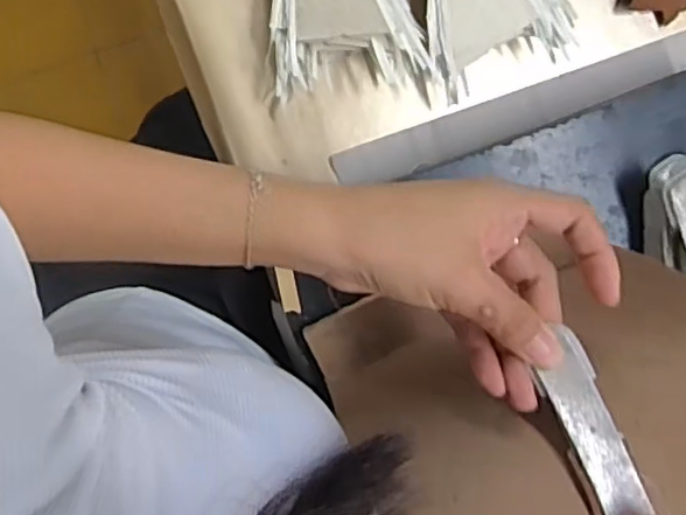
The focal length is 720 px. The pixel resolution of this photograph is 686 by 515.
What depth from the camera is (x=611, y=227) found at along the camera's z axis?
0.46m

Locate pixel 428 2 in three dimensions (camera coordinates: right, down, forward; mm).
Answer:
(52, -158, 440)

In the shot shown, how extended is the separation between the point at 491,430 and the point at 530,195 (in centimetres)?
10.9

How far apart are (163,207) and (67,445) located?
15.7 centimetres

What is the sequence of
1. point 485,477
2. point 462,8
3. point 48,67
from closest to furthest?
1. point 485,477
2. point 462,8
3. point 48,67

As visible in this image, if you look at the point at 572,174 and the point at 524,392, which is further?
the point at 572,174

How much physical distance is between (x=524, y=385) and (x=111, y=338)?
22.0 cm

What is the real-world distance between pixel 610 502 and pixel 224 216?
7.83 inches

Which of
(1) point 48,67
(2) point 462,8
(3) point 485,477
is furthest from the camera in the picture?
(1) point 48,67

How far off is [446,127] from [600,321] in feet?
0.59

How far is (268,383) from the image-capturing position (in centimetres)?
31.1

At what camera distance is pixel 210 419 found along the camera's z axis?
10.39 inches

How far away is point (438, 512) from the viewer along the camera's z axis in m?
0.35

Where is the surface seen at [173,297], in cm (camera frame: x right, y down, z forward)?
(-11.3, 2.5, 47.2)

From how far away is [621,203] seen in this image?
0.46 m

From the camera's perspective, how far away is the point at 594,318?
351 mm

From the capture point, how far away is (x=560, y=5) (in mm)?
458

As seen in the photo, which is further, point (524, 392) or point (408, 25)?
point (408, 25)

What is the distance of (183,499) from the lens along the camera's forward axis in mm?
219

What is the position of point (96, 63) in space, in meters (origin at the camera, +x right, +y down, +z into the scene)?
(-0.403, -0.315, 1.103)

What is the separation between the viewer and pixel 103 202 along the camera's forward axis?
0.32 metres

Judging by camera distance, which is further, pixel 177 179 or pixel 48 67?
pixel 48 67

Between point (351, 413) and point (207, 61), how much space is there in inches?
9.28
